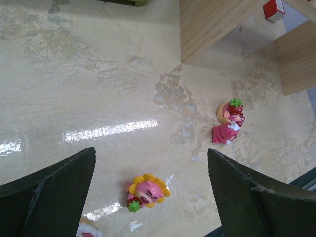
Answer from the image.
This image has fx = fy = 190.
[request] Point x=304, y=51 or the pink bear near x=227, y=132: which one is farther away from the camera?
(A) the pink bear near x=227, y=132
(B) point x=304, y=51
[reply] B
[request] Which is closer: point x=129, y=158, the sunflower bear near x=147, y=189?
(A) the sunflower bear near x=147, y=189
(B) point x=129, y=158
[reply] A
[request] How much is the distance from point x=304, y=51 to point x=119, y=126?
(A) 166.2 centimetres
(B) 58.1 centimetres
(C) 98.3 centimetres
(D) 281.0 centimetres
[reply] B
[request] For this image, determine the depth of the strawberry-topped bear near x=232, y=111.
(A) 40.2 centimetres
(B) 180.5 centimetres
(C) 85.2 centimetres
[reply] A
[request] Give me the depth of point x=238, y=104.
(A) 80.7 centimetres
(B) 39.3 centimetres
[reply] B
[request] Going by depth from the camera, is point x=119, y=126 the nearer one relative to point x=26, y=210?
(A) Yes
(B) No
[reply] B
[request] I need to know: is point x=251, y=146 over 20 centimetres from the camera?
(A) Yes
(B) No
[reply] A
